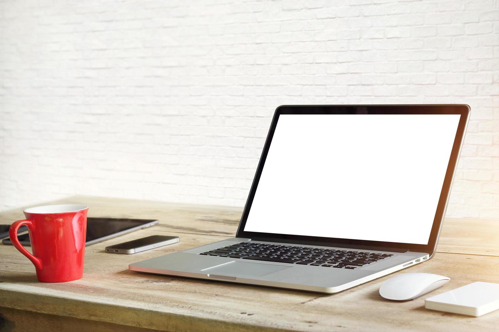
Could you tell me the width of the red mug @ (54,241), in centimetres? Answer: 9.9 cm
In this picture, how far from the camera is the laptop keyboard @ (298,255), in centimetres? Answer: 110.4 cm
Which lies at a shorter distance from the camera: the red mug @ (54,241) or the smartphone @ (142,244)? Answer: the red mug
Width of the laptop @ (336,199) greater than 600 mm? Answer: nope
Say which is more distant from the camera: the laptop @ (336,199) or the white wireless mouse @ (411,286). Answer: the laptop
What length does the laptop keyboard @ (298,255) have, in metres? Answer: 0.259 m
